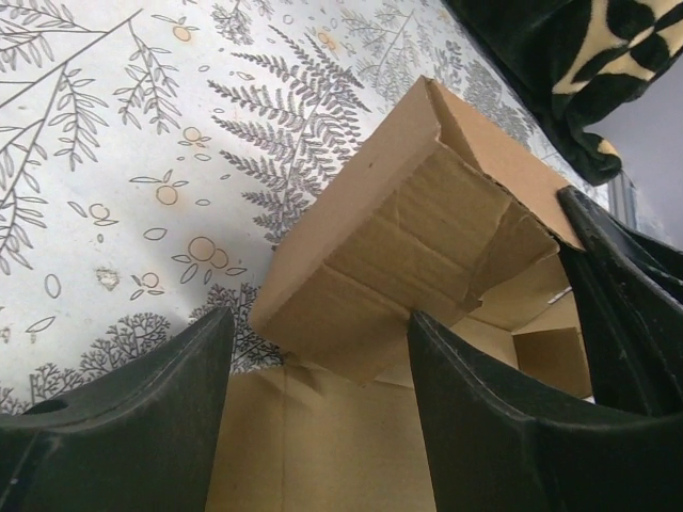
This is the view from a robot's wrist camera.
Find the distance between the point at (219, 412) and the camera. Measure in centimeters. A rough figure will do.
13
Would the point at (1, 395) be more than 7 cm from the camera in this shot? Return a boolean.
True
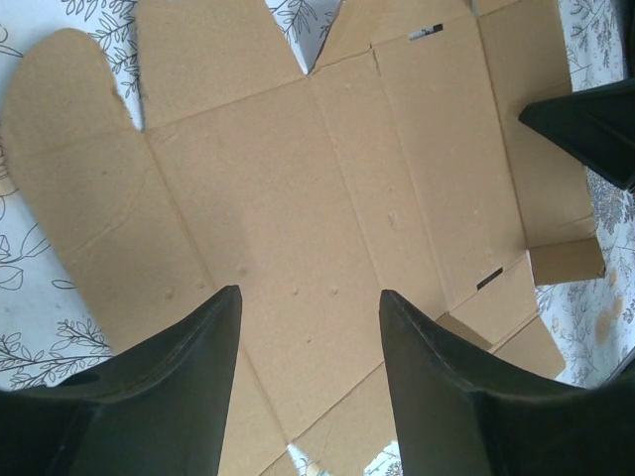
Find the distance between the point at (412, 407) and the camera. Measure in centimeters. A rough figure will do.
10
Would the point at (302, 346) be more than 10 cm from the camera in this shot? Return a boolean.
True
